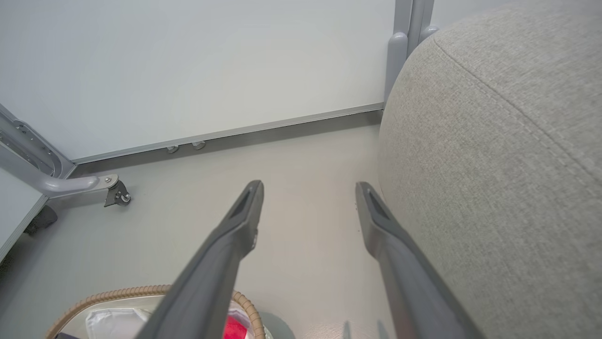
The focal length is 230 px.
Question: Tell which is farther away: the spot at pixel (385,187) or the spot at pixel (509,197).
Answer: the spot at pixel (385,187)

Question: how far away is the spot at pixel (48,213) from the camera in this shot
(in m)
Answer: 0.609 m

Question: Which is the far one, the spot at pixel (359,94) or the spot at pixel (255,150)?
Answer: the spot at pixel (255,150)

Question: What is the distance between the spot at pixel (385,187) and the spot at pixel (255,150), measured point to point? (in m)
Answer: 0.426 m

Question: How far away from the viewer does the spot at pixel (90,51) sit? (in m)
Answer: 0.455 m

